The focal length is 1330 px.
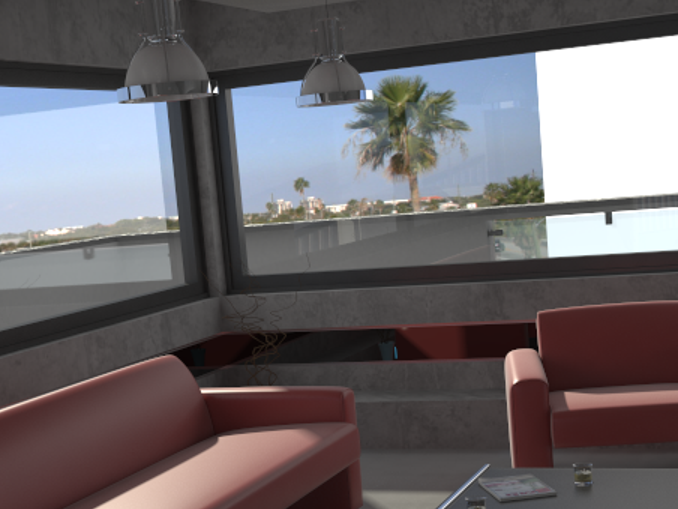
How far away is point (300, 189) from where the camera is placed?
892 centimetres

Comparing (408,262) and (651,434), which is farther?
(408,262)

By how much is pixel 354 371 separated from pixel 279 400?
2060 millimetres

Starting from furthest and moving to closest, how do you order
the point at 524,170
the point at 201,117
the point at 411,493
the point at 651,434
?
the point at 201,117 > the point at 524,170 > the point at 411,493 > the point at 651,434

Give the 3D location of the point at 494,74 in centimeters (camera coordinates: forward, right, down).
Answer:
(839, 96, -111)

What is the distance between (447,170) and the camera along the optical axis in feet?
28.1

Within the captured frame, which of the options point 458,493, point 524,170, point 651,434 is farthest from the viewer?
point 524,170

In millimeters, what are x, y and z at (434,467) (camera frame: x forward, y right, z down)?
(7632, 550, 1230)

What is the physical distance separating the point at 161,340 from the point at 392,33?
2376mm

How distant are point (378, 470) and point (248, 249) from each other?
2100mm

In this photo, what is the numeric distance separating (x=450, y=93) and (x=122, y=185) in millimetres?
2135

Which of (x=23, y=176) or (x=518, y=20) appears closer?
(x=23, y=176)

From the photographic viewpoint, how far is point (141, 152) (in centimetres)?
842

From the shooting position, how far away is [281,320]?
8.85 meters

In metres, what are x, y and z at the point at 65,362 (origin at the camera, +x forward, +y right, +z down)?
(7.17, -1.49, 0.59)

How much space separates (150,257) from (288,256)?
1.02 m

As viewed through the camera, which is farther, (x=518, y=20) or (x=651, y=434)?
(x=518, y=20)

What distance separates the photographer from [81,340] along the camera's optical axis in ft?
24.1

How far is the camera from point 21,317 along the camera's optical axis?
708 cm

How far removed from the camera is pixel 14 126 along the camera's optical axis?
23.4 ft

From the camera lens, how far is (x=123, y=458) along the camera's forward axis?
234 inches

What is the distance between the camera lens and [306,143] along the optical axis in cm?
887

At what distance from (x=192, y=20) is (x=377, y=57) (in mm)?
1271
